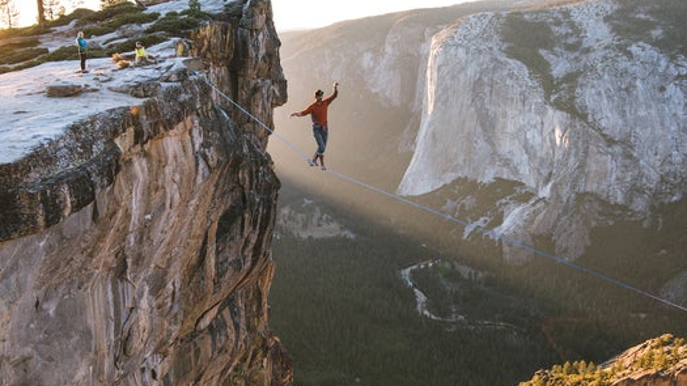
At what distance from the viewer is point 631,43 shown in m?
81.8

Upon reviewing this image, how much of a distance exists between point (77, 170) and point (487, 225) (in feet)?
245

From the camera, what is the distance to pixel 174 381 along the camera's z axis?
64.4 ft

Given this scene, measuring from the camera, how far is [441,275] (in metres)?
70.5

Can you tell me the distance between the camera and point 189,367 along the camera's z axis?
20532 millimetres

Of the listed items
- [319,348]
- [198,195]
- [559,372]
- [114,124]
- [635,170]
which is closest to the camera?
[114,124]

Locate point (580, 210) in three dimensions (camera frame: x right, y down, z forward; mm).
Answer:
(31222, 2109, 75386)

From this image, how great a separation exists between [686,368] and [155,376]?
859 inches

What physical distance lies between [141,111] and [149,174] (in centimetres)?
193

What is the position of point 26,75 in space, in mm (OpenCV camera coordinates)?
(-11123, -4122, 17338)

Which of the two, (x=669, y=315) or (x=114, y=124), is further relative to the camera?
(x=669, y=315)

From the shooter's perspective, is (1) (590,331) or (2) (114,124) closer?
(2) (114,124)

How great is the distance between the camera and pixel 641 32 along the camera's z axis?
275 ft

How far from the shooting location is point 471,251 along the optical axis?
249ft

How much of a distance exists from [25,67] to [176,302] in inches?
443

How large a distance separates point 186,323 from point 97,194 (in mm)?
8514

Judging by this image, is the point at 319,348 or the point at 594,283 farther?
the point at 594,283

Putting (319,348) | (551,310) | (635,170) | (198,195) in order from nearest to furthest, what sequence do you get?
1. (198,195)
2. (319,348)
3. (551,310)
4. (635,170)

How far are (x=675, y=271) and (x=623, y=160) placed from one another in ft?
53.1

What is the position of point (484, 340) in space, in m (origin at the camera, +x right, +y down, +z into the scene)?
(13.83, 14.67, 56.02)

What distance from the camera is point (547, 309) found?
62.3m

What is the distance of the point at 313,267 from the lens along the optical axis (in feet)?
228

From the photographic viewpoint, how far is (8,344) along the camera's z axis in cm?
1118
